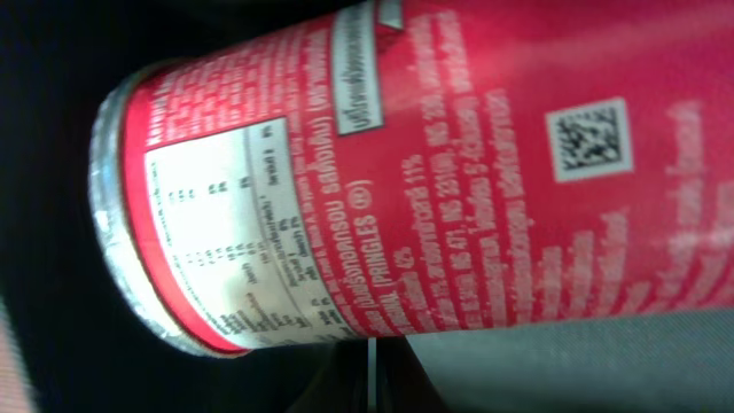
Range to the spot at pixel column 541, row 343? 121 millimetres.
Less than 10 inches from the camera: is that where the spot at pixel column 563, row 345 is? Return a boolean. True
